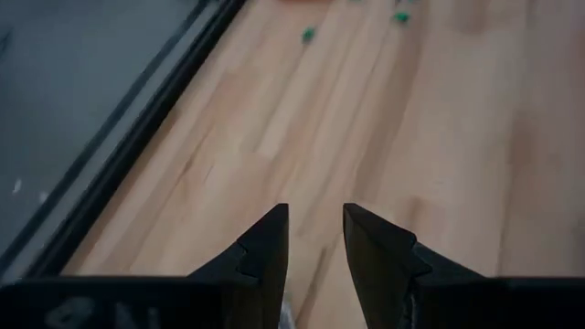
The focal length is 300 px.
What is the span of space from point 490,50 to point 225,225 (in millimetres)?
375

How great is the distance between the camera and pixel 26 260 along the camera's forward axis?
294 millimetres

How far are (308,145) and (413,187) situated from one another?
0.118m

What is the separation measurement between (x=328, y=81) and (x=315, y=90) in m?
0.021

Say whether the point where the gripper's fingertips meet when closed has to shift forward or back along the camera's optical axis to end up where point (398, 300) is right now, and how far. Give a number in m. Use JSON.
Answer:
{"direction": "back", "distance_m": 0.045}

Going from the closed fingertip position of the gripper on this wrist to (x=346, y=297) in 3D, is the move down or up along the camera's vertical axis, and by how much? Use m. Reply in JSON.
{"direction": "down", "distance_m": 0.095}

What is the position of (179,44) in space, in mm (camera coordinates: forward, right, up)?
(422, -165, 176)

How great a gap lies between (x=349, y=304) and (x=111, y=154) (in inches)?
11.82

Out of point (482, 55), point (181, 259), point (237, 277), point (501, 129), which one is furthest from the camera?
point (482, 55)

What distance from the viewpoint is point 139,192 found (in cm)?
33.0

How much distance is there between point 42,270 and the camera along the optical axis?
0.285 metres

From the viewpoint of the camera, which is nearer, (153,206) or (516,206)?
(516,206)

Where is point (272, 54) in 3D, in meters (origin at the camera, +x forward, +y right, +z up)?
(0.401, -0.029, 0.153)

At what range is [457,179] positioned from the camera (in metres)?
0.294

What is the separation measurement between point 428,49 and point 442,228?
23.0 cm

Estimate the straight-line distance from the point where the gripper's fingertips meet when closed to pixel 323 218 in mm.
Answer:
186

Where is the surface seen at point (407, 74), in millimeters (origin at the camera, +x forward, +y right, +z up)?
(358, 137, 113)

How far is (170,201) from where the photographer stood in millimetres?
320

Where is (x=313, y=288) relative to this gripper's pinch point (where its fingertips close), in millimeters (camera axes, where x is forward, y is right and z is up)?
(155, 7, -90)

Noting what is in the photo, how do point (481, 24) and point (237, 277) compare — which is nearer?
point (237, 277)

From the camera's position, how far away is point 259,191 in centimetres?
31.4

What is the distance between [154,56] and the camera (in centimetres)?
43.6

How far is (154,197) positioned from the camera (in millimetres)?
325

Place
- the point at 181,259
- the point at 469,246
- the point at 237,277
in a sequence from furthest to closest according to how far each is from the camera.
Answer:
the point at 181,259
the point at 469,246
the point at 237,277

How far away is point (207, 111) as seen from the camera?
370 mm

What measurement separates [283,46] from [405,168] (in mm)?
234

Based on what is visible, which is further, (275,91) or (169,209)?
(275,91)
